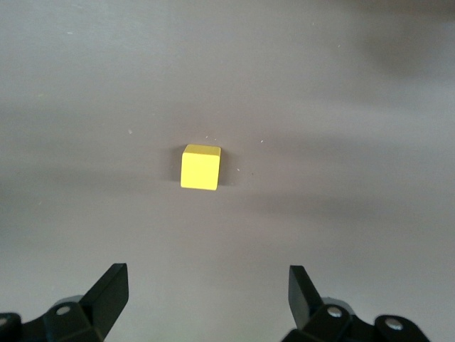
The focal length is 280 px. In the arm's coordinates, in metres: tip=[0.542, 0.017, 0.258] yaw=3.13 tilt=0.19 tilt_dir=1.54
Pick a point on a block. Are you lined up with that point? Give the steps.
Block: pixel (200, 167)
Going straight down, the gripper lands at: (219, 168)
Error right in the picture ≈ -0.027 m
Error up in the picture ≈ 0.002 m
Picture right, in the arm's axes = (cos(yaw), sin(yaw)) = (cos(3.13), sin(3.13)) = (-1.000, 0.012)
Picture up, in the arm's axes = (-sin(yaw), cos(yaw)) = (-0.012, -1.000)
Move = error right × picture right + error up × picture up = -0.027 × (-1.000, 0.012) + 0.002 × (-0.012, -1.000) = (0.027, -0.002) m
New position = tip + move = (0.542, 0.017) + (0.027, -0.002) = (0.569, 0.015) m
Distance to move = √(0.027² + (-0.002)²) = 0.027 m
Lined up (within 0.02 m)? 0.027 ≥ 0.02, so no
